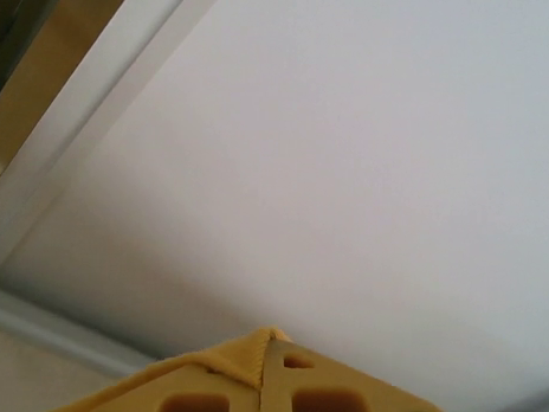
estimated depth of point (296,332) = 738 mm
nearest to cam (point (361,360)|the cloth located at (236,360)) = the cloth located at (236,360)
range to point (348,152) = 540 mm
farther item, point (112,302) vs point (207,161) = point (112,302)
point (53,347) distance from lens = 577 mm
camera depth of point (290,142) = 526 mm
